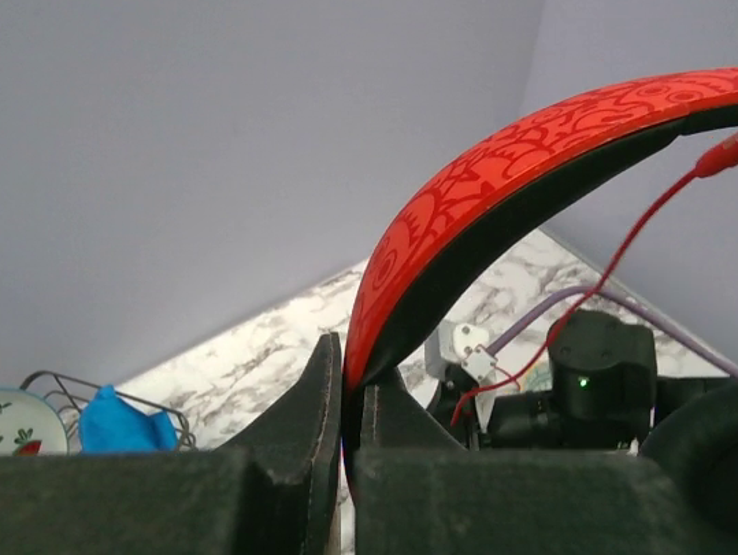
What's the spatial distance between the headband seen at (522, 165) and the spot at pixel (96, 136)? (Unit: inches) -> 22.9 in
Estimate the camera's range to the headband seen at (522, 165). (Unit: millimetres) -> 96 mm
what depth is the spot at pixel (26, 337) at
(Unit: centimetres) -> 66.2 cm
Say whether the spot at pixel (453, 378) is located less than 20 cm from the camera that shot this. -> nope
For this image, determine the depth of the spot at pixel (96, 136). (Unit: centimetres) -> 57.1 cm
